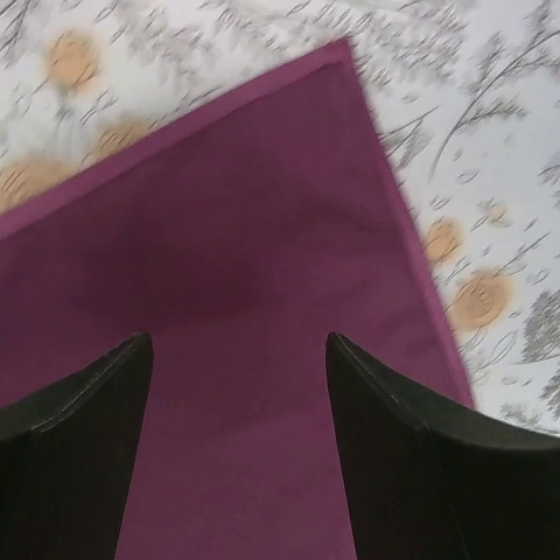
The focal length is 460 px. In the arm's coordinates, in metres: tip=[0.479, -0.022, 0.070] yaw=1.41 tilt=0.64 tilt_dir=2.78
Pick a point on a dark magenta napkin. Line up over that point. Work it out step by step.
Dark magenta napkin: at (247, 232)
Going straight down, the gripper lands at: (221, 299)
Offset right in the picture: about 0.011 m
Offset up in the picture: about 0.029 m
Picture right, in the arm's axes = (cos(yaw), sin(yaw)) = (cos(1.41), sin(1.41)) = (0.160, 0.987)
Picture up, in the arm's axes = (-sin(yaw), cos(yaw)) = (-0.987, 0.160)
Move = offset right * picture right + offset up * picture up = 0.011 * (0.160, 0.987) + 0.029 * (-0.987, 0.160) = (-0.027, 0.015) m
Target = tip + move = (0.479, -0.022) + (-0.027, 0.015) = (0.452, -0.007) m
Distance to move = sqrt((-0.027)^2 + 0.015^2) = 0.031 m
Lined up before moving (within 0.02 m)? 0.031 >= 0.02, so no
